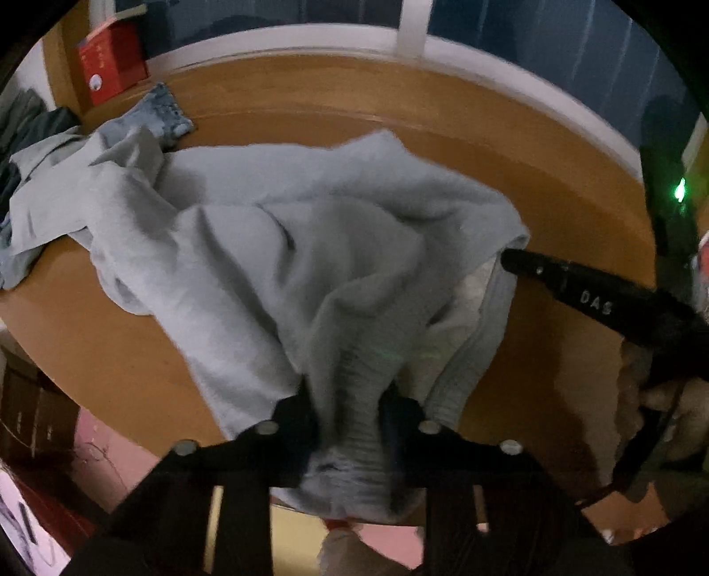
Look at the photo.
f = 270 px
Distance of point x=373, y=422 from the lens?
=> approximately 9.7 centimetres
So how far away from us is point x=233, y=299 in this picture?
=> approximately 12.7 centimetres
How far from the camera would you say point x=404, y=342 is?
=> approximately 11.6 centimetres
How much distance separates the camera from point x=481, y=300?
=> approximately 14.7 centimetres
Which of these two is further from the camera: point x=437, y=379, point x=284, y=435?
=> point x=437, y=379
